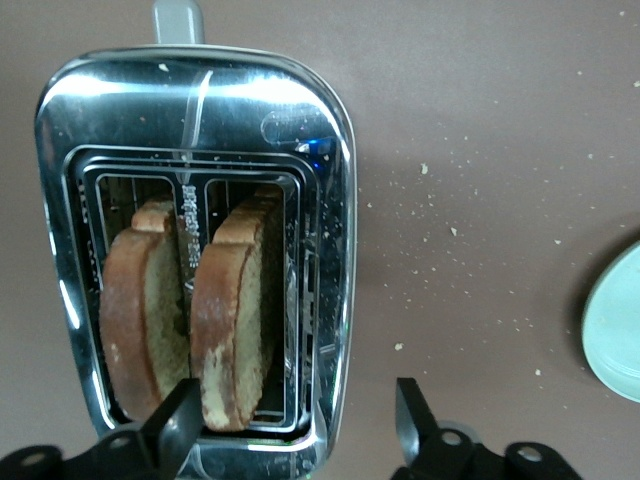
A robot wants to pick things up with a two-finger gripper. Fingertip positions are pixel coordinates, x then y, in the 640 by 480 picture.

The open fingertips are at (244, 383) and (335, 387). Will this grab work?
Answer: No

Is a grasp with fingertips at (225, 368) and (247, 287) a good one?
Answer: No

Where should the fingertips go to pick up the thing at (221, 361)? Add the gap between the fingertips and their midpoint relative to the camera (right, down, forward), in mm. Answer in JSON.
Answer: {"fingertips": [[187, 326], [284, 333]], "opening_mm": 47, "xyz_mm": [-42, 41, 185]}

